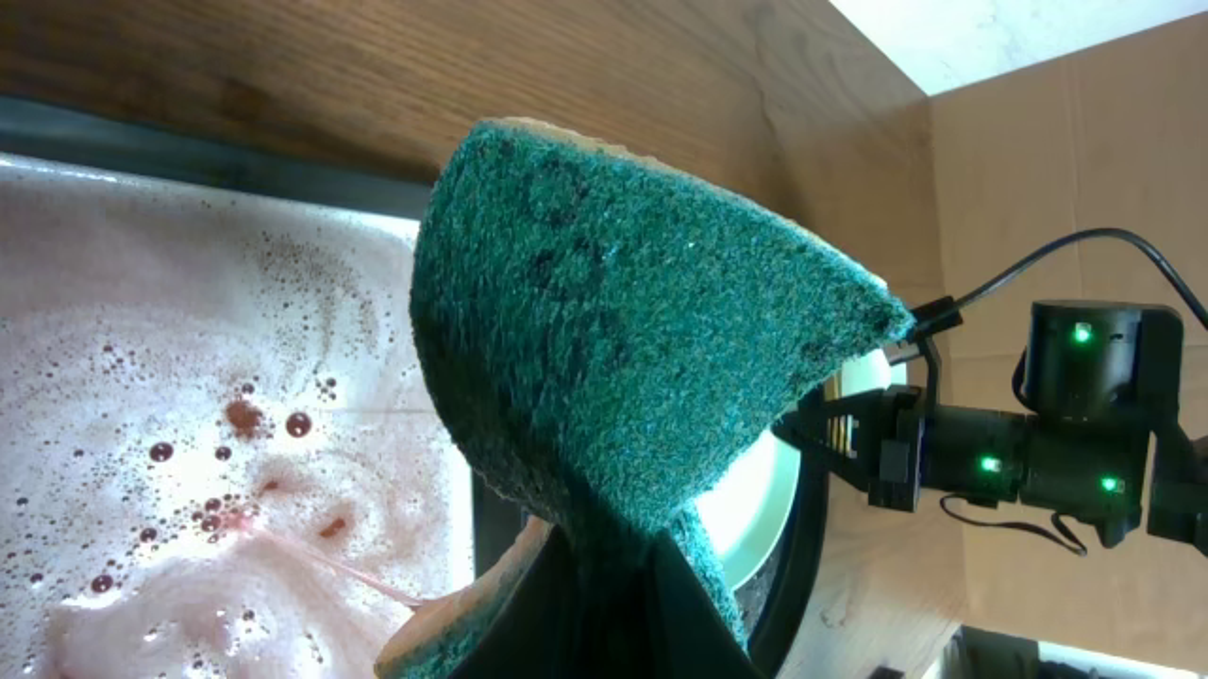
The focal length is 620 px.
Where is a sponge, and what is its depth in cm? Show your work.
Location: (623, 340)
Opposite edges: (416, 245), (764, 431)
Size in the image = sqrt((764 - 416)^2 + (431 - 245)^2) = 395 px
True size: about 5.5 cm
Depth = focal length * true size / size in the image = 620 * 5.5 / 395 = 8.6 cm
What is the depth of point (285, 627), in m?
0.221
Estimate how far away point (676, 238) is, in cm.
7.9
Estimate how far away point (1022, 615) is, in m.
0.882
